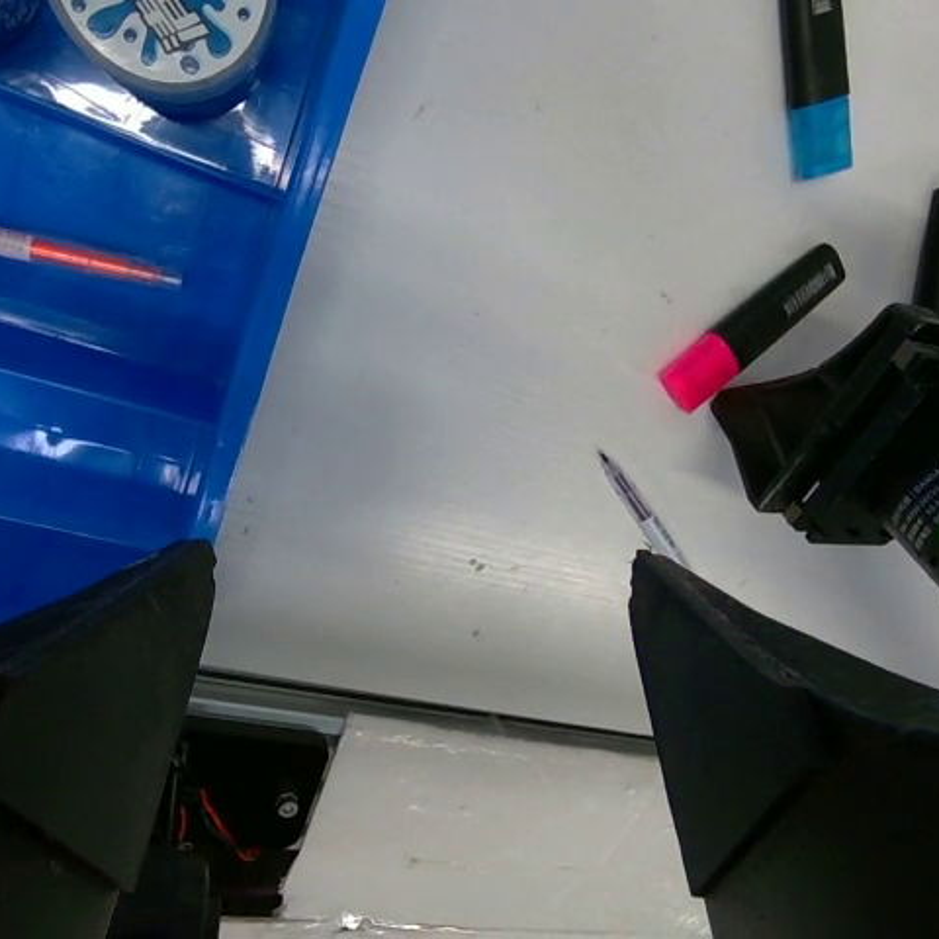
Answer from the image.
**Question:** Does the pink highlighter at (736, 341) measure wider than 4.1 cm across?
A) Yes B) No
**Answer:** B)

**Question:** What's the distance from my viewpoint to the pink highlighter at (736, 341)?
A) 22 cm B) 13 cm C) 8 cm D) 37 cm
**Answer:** D)

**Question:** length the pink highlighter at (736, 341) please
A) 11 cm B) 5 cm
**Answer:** A)

